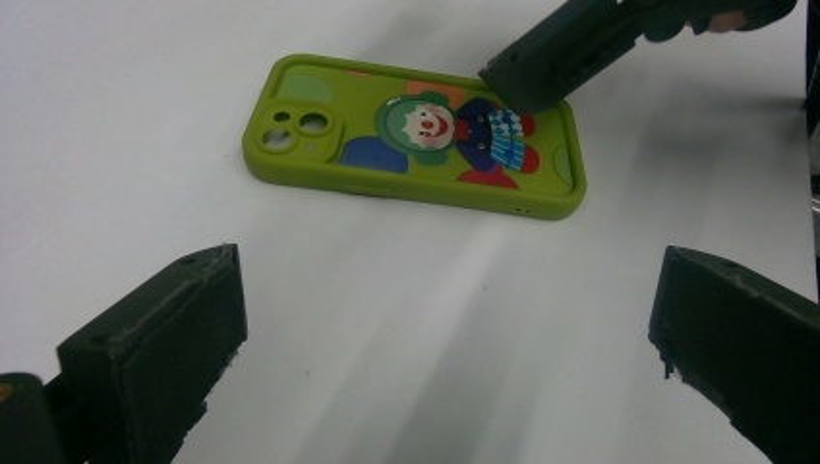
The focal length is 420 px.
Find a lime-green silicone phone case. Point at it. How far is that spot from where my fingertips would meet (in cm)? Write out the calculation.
Where the fingertips would meet: pixel (445, 260), depth ≈ 11.4 cm
Lime-green silicone phone case: pixel (372, 130), depth ≈ 19.1 cm
Ahead = object depth - fingertip depth = 19.1 - 11.4 = 7.7 cm
Right of the fingertips ≈ -2.7 cm
Down from the fingertips ≈ -5.4 cm
Straight-line distance = √(ahead² + right² + down²) = √(7.7² + (-2.7)² + (-5.4)²) = 9.8 cm
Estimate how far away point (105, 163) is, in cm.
17.7
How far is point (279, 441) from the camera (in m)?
0.129
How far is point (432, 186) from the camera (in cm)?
17.8
